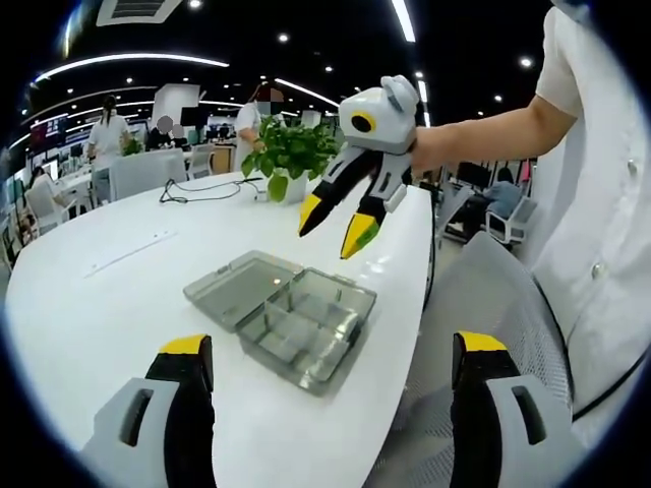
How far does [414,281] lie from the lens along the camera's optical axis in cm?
41.7

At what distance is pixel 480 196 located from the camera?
215.5 centimetres

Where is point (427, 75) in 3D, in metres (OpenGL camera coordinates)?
(1.910, 3.269, -2.912)

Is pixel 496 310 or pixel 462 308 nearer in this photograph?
pixel 496 310

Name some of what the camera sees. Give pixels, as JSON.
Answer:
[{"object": "mesh chair", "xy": [488, 295]}, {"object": "box", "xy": [296, 316]}]

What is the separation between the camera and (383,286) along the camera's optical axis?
0.39 metres

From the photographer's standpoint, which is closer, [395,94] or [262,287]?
[395,94]

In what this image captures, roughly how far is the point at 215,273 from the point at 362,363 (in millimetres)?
250

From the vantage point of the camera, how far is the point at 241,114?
1306mm

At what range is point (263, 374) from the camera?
200 millimetres

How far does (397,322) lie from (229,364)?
0.24m

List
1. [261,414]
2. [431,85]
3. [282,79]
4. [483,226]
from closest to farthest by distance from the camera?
1. [261,414]
2. [483,226]
3. [431,85]
4. [282,79]

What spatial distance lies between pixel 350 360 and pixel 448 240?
9.162ft

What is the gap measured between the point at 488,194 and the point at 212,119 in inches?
239.63

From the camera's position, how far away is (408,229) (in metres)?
0.69

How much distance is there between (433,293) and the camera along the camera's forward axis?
0.37 meters

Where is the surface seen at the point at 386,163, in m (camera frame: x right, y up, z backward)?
(0.061, 0.087, -0.217)

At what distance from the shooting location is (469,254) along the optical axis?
1.071 feet
